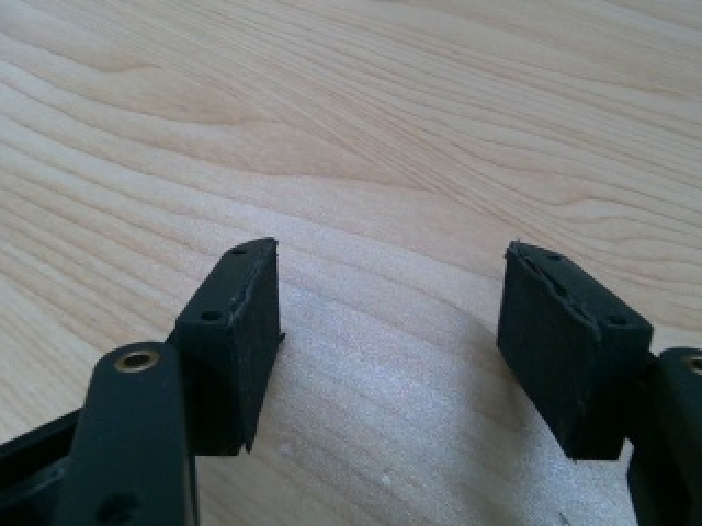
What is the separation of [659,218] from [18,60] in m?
0.216

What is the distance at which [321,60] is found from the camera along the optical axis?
173 millimetres

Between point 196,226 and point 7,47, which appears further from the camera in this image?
point 7,47

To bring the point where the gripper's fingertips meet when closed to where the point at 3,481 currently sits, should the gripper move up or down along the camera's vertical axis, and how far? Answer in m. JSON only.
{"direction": "down", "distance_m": 0.022}

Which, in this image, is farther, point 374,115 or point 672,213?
point 374,115

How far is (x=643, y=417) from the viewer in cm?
6.6

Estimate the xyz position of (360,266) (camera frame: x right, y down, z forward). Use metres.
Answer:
(0.002, 0.001, 0.120)

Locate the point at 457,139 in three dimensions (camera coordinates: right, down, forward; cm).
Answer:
(3.4, -3.9, 15.0)

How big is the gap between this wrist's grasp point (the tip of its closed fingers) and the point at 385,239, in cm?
1.8

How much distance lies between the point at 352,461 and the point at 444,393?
2.4 centimetres

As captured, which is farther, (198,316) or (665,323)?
(665,323)

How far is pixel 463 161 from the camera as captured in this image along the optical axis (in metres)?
0.144

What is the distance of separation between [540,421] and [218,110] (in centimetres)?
12.9

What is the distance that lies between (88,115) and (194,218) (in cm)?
6.0

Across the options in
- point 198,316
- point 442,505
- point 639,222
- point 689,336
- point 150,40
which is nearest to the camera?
point 198,316

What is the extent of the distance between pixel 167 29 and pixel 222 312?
0.159 meters

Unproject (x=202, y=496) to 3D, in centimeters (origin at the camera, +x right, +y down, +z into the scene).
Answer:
(-2.7, 4.3, 8.8)

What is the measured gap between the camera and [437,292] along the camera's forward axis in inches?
4.57

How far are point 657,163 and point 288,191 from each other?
11.4cm

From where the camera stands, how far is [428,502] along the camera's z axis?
0.089 meters

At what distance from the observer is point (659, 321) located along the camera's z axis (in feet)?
0.371

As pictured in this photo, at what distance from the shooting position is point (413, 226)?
0.128 metres

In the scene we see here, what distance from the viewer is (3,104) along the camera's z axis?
15.3 centimetres

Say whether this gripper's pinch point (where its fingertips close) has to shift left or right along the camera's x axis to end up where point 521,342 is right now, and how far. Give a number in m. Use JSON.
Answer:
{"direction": "right", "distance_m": 0.021}

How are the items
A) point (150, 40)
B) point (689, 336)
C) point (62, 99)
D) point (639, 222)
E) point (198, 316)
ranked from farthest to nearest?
point (150, 40) → point (62, 99) → point (639, 222) → point (689, 336) → point (198, 316)

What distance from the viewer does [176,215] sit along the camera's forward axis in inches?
5.04

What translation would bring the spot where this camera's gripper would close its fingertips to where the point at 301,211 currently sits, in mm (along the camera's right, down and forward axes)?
(-23, -20, 18)
